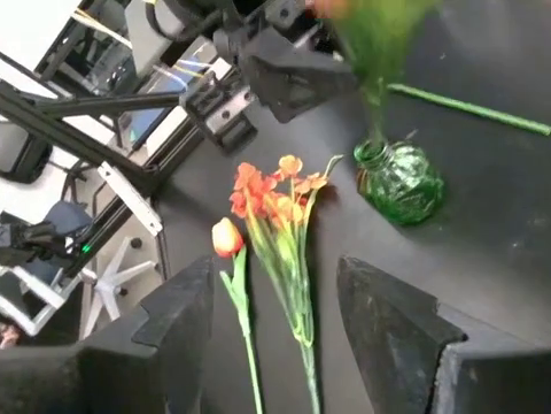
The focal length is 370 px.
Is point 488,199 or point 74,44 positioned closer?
point 488,199

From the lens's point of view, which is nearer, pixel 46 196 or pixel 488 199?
pixel 488 199

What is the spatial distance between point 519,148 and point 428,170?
0.245 feet

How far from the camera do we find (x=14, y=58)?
8.448 ft

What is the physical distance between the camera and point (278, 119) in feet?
0.862

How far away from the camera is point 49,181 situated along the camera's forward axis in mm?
3212

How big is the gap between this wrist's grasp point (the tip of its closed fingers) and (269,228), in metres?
0.299

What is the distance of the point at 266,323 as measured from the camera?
1.283 feet

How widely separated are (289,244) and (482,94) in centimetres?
23.0

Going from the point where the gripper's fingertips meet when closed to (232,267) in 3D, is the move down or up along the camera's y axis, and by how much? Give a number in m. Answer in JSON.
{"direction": "down", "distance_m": 0.056}

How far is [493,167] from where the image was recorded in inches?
12.66

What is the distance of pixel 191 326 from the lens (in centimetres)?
7.2

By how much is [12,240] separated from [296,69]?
0.635 meters

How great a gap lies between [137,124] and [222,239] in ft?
9.635

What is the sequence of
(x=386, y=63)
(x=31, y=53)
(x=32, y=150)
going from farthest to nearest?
(x=32, y=150)
(x=31, y=53)
(x=386, y=63)

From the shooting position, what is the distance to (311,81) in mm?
218

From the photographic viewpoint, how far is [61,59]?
8.993ft

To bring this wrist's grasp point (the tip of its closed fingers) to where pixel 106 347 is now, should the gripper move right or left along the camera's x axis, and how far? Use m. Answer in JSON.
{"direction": "left", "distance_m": 0.028}

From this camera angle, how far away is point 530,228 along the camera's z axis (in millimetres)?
285

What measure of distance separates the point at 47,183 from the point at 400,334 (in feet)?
12.333

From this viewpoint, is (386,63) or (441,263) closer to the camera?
(386,63)

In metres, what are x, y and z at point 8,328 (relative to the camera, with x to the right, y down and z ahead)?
(-1.443, 0.655, 1.889)

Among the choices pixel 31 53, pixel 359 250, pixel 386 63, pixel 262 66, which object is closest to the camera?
pixel 386 63

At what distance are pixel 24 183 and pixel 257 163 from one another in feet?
10.797

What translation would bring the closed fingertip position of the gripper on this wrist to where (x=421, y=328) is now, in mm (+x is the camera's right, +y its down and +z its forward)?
(23, 3, -43)

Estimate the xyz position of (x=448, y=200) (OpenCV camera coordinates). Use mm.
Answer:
(149, -5, 332)

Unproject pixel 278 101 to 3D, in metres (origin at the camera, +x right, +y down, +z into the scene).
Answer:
(0.001, -0.071, 0.251)
